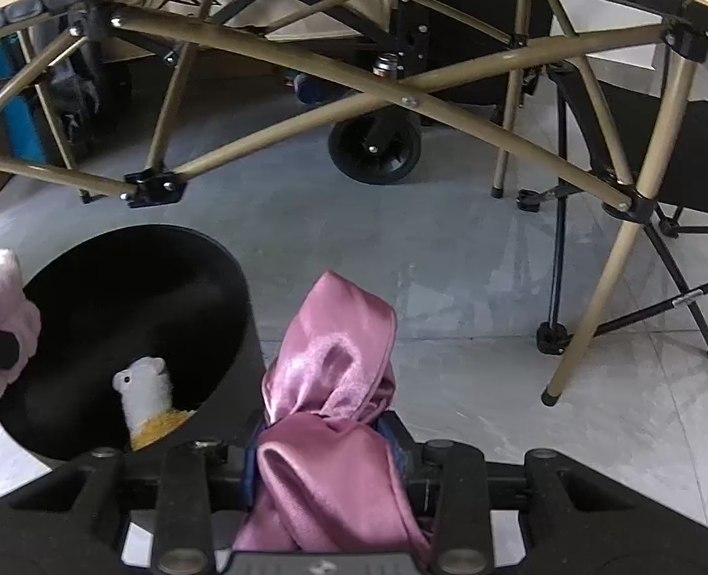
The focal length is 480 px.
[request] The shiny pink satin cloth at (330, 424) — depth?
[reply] roughly 11.4 cm
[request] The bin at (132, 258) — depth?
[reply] roughly 39.4 cm
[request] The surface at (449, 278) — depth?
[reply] roughly 70.4 cm
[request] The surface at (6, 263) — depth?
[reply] roughly 19.6 cm
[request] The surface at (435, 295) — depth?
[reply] roughly 68.1 cm
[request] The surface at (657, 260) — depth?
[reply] roughly 73.5 cm
